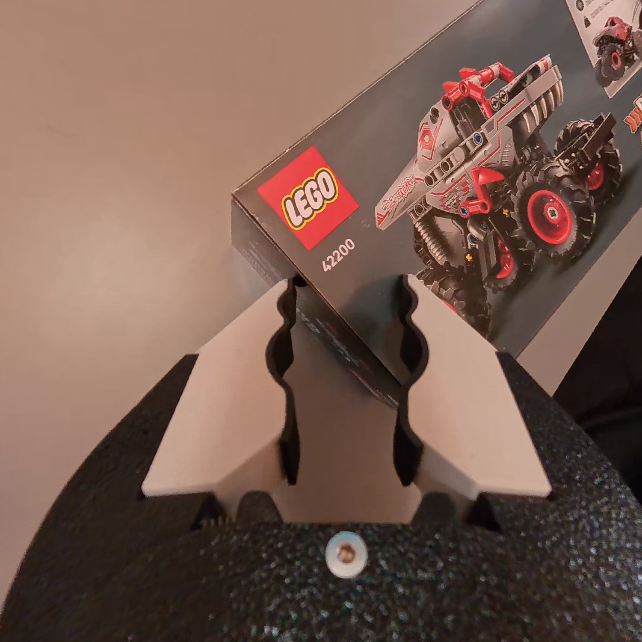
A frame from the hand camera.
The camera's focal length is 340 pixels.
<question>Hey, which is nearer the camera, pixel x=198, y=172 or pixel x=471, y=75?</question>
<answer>Pixel x=471, y=75.</answer>
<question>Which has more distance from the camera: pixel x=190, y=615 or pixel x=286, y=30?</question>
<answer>Pixel x=286, y=30.</answer>
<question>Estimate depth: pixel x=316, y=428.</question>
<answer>~22.8 centimetres.</answer>
